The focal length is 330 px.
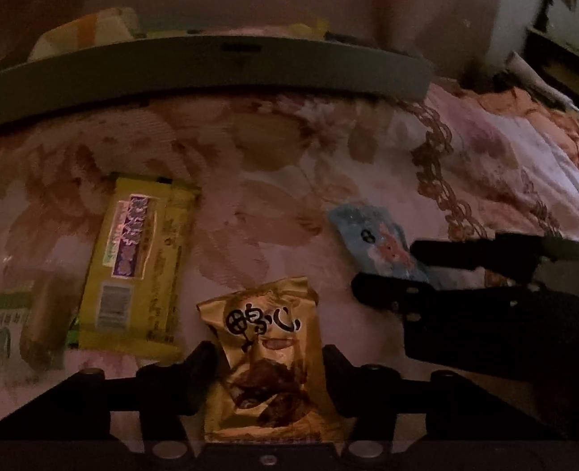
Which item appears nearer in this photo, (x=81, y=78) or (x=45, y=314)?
(x=45, y=314)

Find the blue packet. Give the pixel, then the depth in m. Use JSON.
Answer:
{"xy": [377, 241], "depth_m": 0.211}

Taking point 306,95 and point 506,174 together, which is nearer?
point 306,95

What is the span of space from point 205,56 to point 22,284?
0.533ft

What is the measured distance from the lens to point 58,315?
0.128 meters

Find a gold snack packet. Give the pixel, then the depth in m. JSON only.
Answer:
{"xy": [272, 358], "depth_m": 0.133}

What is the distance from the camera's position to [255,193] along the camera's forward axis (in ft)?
0.735

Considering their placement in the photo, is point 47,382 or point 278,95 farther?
point 278,95

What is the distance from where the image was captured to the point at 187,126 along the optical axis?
7.80 inches

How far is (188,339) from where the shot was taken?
6.02 inches

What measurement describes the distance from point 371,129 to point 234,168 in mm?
111

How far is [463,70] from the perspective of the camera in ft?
2.471

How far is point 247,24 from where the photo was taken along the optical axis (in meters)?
0.409

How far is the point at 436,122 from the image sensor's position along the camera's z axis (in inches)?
11.00

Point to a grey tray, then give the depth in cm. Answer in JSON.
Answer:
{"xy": [198, 71], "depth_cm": 18.4}

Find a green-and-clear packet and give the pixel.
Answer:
(23, 323)

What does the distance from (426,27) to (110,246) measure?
67.8 centimetres

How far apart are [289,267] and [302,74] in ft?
0.424

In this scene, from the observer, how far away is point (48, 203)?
0.173 metres

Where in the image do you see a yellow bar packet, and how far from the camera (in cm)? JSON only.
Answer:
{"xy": [140, 264], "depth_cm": 15.9}

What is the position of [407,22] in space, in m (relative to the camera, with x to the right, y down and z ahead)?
(0.231, -0.414, 0.520)

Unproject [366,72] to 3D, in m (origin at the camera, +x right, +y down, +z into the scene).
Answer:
(0.058, -0.121, 0.224)
